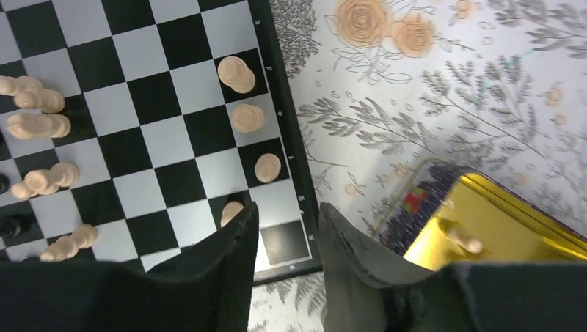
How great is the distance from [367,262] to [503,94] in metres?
0.234

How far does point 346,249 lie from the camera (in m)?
0.086

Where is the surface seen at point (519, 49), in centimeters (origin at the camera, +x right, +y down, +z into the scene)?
(17.0, -8.8, 23.9)

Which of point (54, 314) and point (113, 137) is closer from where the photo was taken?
point (54, 314)

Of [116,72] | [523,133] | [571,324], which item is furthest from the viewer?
[523,133]

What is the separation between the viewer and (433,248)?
0.848 ft

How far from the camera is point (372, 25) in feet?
0.767

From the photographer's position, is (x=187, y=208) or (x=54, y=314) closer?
(x=54, y=314)

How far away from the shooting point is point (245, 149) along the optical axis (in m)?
0.229

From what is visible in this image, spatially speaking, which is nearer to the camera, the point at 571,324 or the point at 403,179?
the point at 571,324

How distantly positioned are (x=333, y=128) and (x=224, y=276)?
18.4cm

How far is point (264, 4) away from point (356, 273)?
20.0cm

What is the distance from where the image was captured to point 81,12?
0.212m

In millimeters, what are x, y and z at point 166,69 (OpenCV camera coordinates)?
(-88, -67, 219)

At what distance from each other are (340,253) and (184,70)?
182 mm

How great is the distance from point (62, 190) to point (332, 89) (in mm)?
214

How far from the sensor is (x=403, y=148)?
9.77 inches

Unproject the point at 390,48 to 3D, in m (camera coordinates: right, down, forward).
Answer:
(0.072, -0.087, 0.237)

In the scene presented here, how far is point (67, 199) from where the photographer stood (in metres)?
0.231

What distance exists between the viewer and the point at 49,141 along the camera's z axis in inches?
8.83

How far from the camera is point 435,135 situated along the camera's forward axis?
0.247 metres

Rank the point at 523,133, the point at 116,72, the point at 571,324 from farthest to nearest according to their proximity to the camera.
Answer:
1. the point at 523,133
2. the point at 116,72
3. the point at 571,324

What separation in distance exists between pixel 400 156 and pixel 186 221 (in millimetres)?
172
